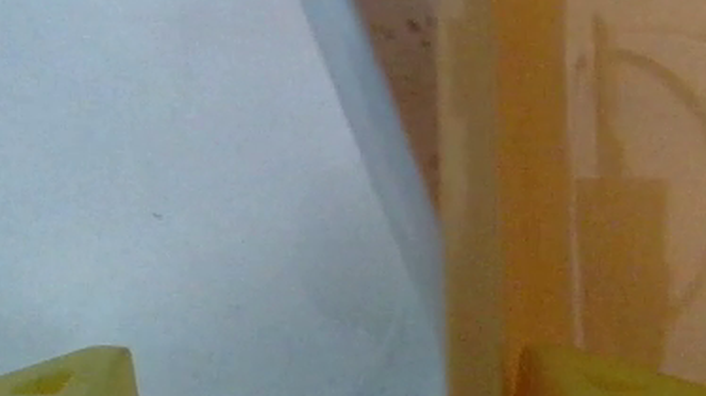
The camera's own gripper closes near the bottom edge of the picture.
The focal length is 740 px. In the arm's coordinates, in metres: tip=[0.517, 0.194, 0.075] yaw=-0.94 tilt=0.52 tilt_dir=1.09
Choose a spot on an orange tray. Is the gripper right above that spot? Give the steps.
Orange tray: at (688, 25)
Going straight down, the gripper lands at: (392, 277)
Gap right in the picture ≈ 0.053 m
Gap up in the picture ≈ 0.048 m
Picture right, in the arm's axes = (cos(yaw), sin(yaw)) = (cos(-0.94), sin(-0.94)) = (0.590, -0.808)
Picture up, in the arm's axes = (-sin(yaw), cos(yaw)) = (0.808, 0.590)
Move = gap right * picture right + gap up * picture up = 0.053 * (0.590, -0.808) + 0.048 * (0.808, 0.590) = (0.070, -0.015) m
New position = tip + move = (0.517, 0.194) + (0.070, -0.015) = (0.587, 0.179) m
Length of the move = sqrt(0.070^2 + (-0.015)^2) = 0.072 m
Lined up (within 0.02 m)? 0.072 >= 0.02, so no
